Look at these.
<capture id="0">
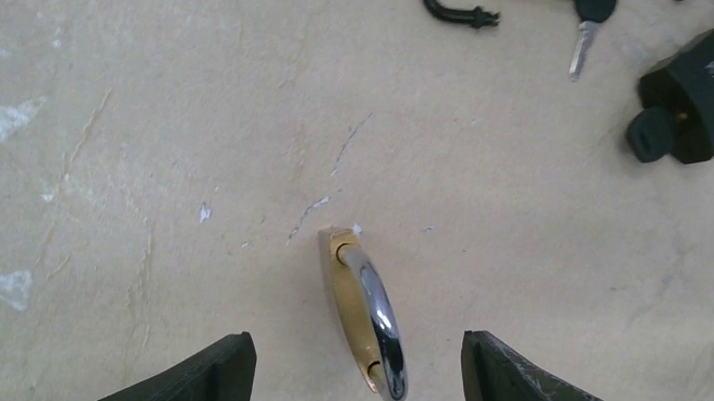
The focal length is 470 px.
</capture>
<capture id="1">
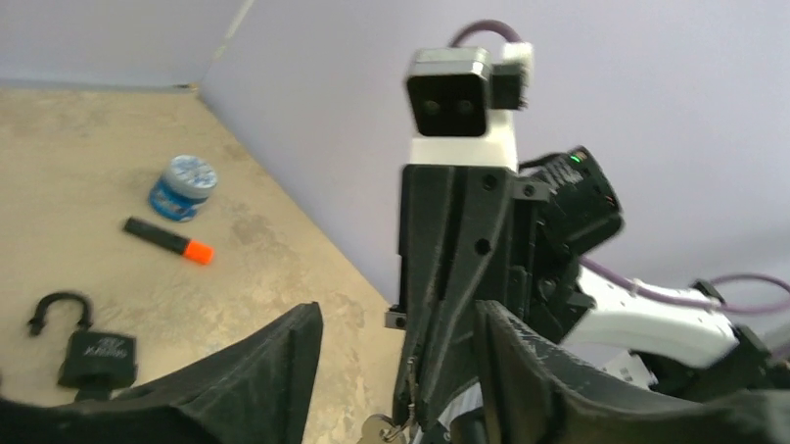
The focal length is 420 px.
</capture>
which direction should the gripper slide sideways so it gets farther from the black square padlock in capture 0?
left
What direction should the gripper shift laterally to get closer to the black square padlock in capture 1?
left
